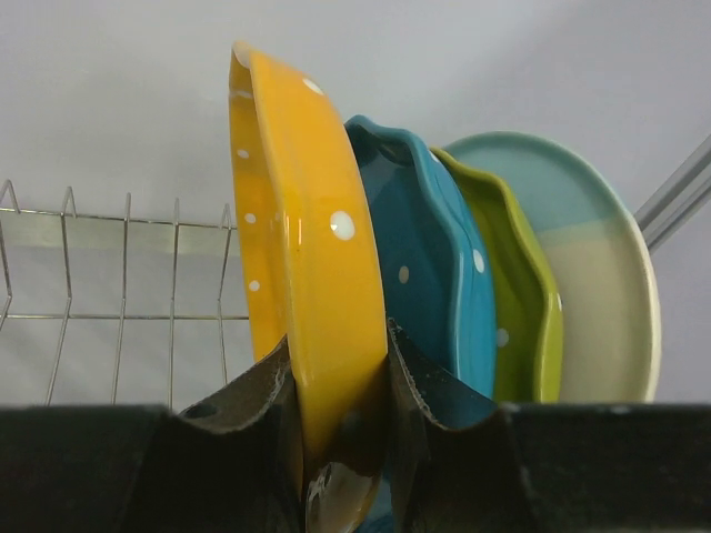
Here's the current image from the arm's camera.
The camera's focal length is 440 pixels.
Identify whichever of the spot at pixel 438,411 and the spot at pixel 499,481 lies farther from the camera.
the spot at pixel 438,411
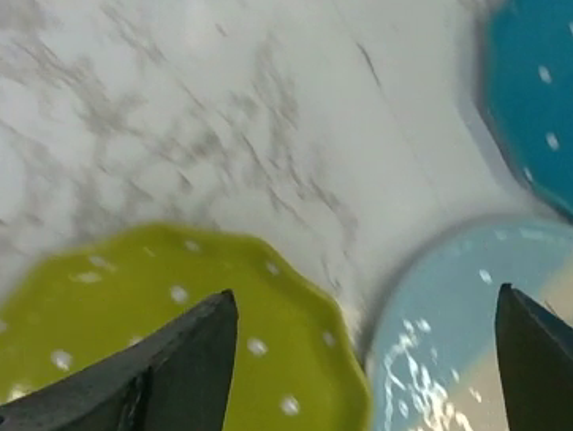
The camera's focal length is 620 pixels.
Identify whichever of the spot at pixel 447,99 and the spot at pixel 201,343 lies farther from the camera.
the spot at pixel 447,99
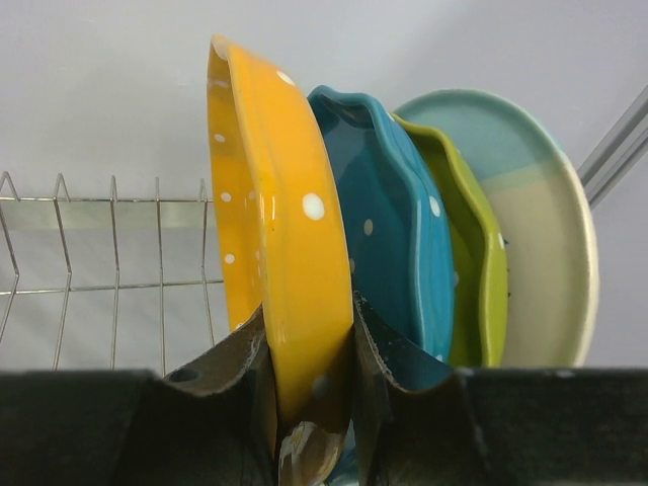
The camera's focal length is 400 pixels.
Identify whichever of the spot at pixel 148,255 and the spot at pixel 168,133 lies farther from the camera.
the spot at pixel 148,255
